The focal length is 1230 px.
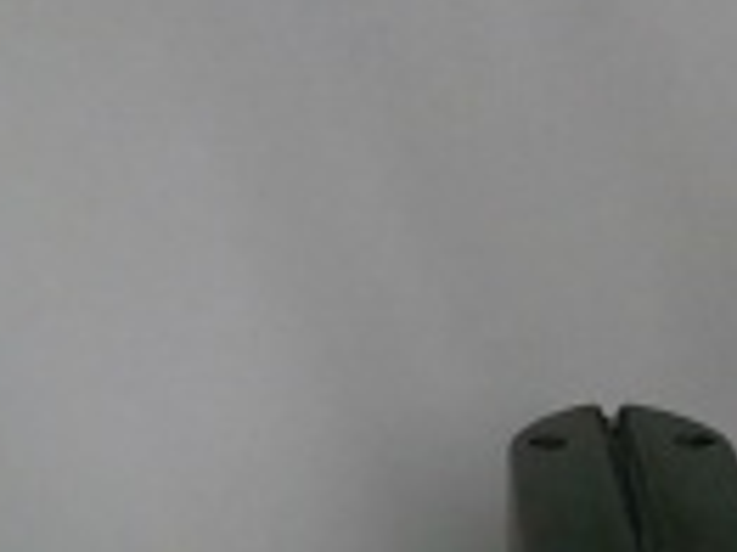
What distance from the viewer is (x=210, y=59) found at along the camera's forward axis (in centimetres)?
13.5

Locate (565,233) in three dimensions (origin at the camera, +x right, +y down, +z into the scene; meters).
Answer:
(0.020, -0.004, 0.125)

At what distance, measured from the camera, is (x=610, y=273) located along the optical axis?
0.396ft

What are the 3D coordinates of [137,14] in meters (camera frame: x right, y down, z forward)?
(-0.024, -0.027, 0.138)

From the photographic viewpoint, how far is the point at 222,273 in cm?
12.8

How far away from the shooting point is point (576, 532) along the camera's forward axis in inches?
3.32

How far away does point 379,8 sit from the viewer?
135mm

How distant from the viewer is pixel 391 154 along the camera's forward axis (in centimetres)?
13.0

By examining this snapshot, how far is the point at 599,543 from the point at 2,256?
0.074 metres

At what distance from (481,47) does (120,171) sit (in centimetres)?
4.0

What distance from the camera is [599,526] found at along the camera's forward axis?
8.5cm

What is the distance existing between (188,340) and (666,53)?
0.058 metres

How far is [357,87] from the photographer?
0.132 meters

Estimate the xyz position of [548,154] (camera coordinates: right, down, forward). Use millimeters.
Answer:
(19, -12, 128)

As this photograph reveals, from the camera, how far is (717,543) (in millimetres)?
81
